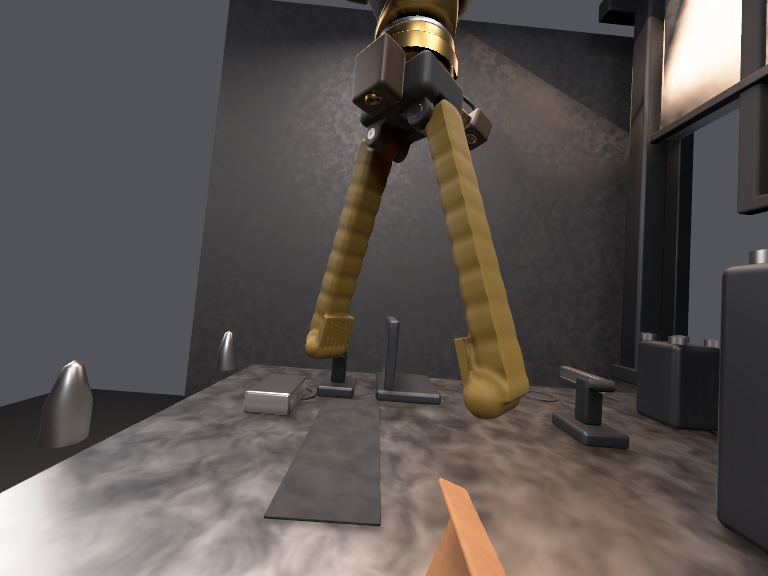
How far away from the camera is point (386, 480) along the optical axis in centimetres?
43.4

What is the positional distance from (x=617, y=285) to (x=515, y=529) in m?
2.271

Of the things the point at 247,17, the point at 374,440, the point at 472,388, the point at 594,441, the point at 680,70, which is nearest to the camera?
the point at 472,388

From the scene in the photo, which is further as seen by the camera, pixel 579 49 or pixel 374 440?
pixel 579 49

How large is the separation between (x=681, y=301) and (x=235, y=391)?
2.684 meters

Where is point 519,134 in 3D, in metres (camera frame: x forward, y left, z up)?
(2.073, -0.978, 1.108)

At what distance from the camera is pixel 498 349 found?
0.149m

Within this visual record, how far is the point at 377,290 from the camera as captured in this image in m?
1.996

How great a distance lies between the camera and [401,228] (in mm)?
2020

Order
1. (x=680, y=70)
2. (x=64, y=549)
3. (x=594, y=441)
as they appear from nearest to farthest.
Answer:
(x=64, y=549) < (x=594, y=441) < (x=680, y=70)

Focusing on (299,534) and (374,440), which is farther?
(374,440)

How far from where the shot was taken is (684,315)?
1937mm

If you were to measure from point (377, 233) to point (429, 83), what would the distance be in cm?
184.4

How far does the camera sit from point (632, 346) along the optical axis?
1.654m

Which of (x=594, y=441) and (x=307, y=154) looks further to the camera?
(x=307, y=154)

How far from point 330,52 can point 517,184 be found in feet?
5.402

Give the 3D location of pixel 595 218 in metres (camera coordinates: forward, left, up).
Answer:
(2.057, -1.515, 0.498)

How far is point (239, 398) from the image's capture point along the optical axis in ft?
2.343

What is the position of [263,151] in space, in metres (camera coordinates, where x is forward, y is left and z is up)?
(2.023, 0.849, 0.962)

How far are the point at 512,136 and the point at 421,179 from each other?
735 mm

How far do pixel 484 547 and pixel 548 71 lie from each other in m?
2.849

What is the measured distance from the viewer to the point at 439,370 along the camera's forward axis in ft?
6.496

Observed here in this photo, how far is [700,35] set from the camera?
1480mm
